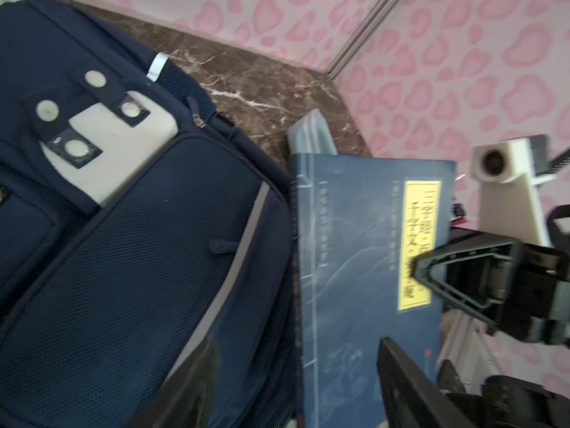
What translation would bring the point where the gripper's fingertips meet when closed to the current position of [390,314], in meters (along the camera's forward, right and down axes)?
(0.084, 0.077, 0.021)

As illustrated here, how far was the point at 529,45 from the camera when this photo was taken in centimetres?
45.9

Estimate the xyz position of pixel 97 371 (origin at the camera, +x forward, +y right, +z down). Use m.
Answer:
(0.162, -0.122, 0.096)

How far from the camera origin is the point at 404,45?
24.15 inches

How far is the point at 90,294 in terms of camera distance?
17.2 cm

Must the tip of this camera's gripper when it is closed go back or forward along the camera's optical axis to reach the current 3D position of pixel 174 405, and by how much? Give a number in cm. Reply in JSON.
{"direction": "back", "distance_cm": 3.0}

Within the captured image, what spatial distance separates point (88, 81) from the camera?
0.726 ft

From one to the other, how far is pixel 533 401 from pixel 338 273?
1.250ft

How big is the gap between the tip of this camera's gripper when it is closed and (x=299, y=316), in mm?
60

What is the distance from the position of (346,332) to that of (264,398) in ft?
0.367

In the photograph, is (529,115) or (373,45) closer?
(529,115)

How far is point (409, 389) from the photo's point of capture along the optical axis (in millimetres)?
67

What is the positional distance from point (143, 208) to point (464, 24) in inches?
28.73

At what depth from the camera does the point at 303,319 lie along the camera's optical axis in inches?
5.98

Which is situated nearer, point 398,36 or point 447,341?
point 447,341

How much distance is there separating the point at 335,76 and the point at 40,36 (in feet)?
2.305

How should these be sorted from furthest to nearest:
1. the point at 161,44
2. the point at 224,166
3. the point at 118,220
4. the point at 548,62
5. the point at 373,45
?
the point at 373,45 → the point at 548,62 → the point at 161,44 → the point at 224,166 → the point at 118,220

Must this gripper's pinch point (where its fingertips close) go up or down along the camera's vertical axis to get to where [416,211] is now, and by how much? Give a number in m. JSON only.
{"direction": "up", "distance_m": 0.053}

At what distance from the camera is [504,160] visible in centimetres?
18.7

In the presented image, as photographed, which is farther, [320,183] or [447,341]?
[447,341]

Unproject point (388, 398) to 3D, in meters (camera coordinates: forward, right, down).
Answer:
(0.083, 0.037, 0.061)

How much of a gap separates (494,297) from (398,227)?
0.329ft

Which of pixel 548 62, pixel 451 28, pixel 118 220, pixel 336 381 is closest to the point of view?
pixel 336 381

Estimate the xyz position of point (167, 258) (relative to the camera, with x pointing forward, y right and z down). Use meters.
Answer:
(0.210, -0.100, 0.036)

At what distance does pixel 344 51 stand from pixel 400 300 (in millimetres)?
729

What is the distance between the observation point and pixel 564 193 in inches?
18.28

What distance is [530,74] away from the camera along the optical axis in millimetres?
467
